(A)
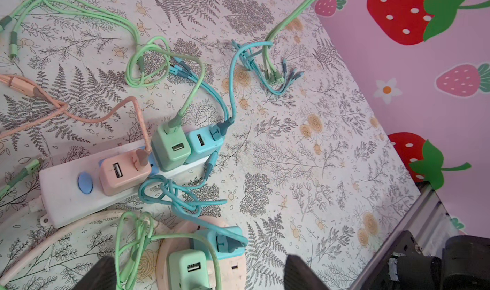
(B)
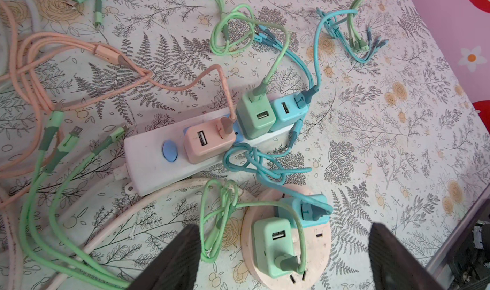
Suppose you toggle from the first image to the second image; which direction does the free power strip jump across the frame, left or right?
right
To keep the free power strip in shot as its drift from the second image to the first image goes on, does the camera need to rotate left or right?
left
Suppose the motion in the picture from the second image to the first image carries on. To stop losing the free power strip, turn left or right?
left
